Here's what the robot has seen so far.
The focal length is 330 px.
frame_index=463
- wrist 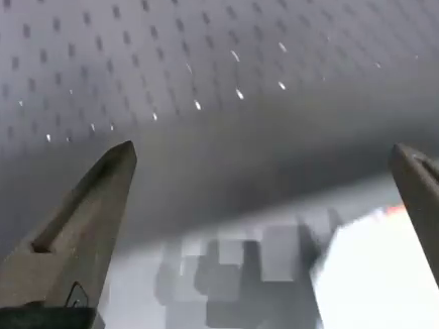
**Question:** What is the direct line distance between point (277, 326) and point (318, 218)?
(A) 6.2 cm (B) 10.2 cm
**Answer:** B

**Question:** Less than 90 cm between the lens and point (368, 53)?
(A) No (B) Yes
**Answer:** B

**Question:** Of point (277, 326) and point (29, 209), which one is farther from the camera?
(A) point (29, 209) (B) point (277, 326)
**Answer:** A

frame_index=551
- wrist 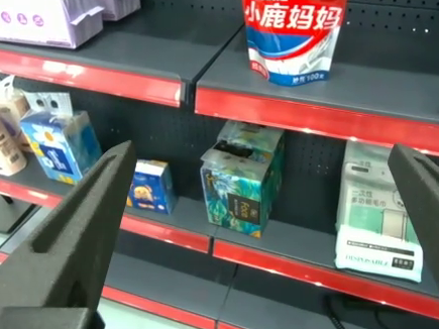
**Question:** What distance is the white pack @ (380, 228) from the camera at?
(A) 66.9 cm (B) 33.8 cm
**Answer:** A

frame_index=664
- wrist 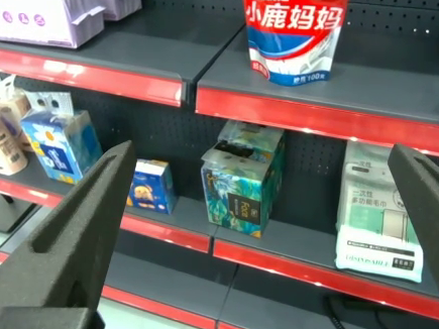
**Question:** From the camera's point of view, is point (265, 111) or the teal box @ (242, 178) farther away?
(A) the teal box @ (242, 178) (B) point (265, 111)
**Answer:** A

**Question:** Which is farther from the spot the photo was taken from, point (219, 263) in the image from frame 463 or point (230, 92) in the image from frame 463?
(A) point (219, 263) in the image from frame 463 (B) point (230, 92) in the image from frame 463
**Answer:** B

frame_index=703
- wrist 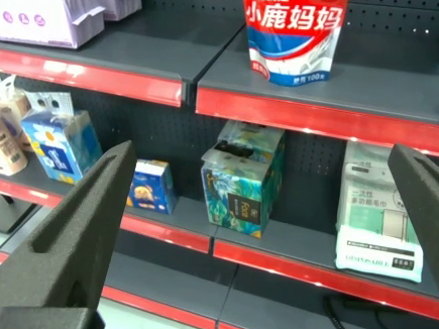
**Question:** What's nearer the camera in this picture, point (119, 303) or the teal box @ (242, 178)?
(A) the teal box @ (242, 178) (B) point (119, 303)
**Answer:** A

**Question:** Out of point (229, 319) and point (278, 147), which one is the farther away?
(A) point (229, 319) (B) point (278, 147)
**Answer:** A

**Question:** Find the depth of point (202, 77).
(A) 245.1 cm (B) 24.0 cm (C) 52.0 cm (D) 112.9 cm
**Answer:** C

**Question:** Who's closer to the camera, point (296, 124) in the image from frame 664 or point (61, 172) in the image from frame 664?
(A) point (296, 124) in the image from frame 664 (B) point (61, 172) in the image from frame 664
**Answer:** A

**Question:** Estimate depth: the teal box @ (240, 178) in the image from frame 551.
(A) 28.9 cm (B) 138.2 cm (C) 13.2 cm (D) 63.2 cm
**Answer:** D

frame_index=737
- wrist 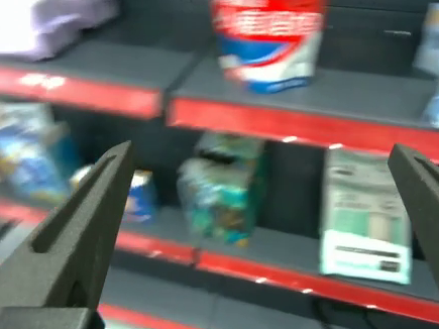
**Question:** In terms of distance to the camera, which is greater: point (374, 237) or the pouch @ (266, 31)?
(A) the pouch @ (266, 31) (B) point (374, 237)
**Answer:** B

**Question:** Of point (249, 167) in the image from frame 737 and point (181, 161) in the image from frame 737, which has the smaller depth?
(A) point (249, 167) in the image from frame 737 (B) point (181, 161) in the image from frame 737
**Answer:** A

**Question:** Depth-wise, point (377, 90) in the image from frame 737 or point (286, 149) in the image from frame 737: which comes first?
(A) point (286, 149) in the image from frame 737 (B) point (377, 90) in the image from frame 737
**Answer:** B

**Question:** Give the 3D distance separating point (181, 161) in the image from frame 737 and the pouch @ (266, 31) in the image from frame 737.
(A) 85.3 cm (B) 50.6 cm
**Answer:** B

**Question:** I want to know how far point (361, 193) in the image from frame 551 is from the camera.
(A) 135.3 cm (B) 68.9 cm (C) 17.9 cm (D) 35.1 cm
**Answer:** B

